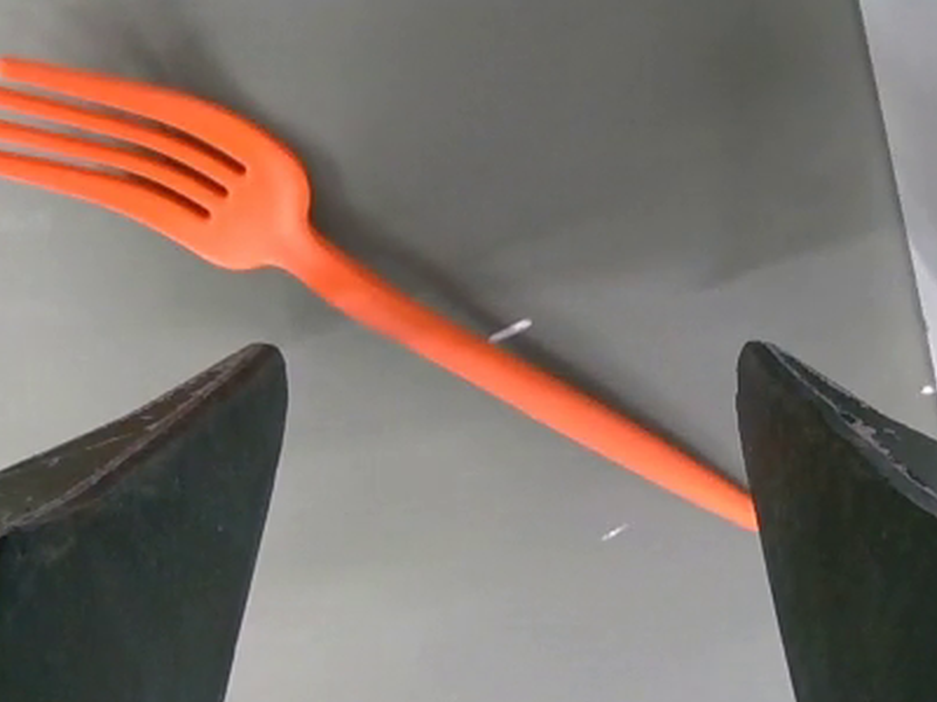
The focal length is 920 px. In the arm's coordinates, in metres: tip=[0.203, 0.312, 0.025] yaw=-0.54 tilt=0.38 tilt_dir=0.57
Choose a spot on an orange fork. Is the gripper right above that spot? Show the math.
Orange fork: at (186, 167)
Going straight down, the gripper lands at: (495, 313)
Error right in the image: about -0.047 m
Error up in the image: about 0.032 m
Image right, in the arm's axes = (cos(yaw), sin(yaw)) = (cos(-0.54), sin(-0.54)) = (0.858, -0.514)
Image up, in the arm's axes = (-sin(yaw), cos(yaw)) = (0.514, 0.858)
Move = error right * image right + error up * image up = -0.047 * (0.858, -0.514) + 0.032 * (0.514, 0.858) = (-0.024, 0.052) m
Goal = tip + move = (0.203, 0.312) + (-0.024, 0.052) = (0.179, 0.364) m
Length of the move = sqrt((-0.024)^2 + 0.052^2) = 0.057 m
Lined up (within 0.02 m)? 0.057 >= 0.02, so no
